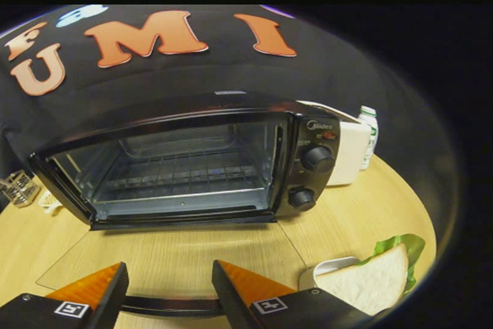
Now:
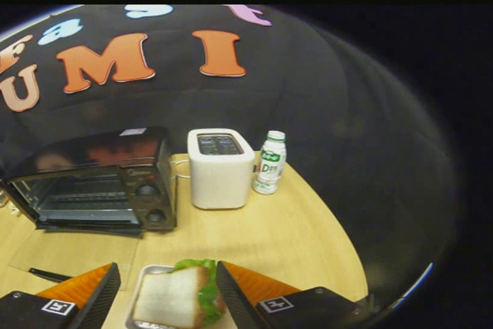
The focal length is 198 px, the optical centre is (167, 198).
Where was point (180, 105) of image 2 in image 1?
[244, 76]
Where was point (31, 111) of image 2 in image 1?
[54, 92]
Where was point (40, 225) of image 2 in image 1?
[97, 225]
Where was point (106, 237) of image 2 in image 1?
[217, 233]
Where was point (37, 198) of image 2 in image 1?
[91, 185]
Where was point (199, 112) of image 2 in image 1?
[260, 87]
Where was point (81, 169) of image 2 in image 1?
[213, 119]
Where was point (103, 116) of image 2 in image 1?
[152, 89]
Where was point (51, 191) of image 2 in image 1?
[107, 175]
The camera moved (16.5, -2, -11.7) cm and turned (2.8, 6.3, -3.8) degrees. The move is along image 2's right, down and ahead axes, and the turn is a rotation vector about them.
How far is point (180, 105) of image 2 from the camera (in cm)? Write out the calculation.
Same point in image 1: (244, 76)
Lens distortion: too large to triangulate
Estimated depth ≈ 62.4 cm
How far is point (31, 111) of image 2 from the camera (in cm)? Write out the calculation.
Same point in image 1: (54, 92)
Lens distortion: too large to triangulate
Estimated depth ≈ 65.4 cm
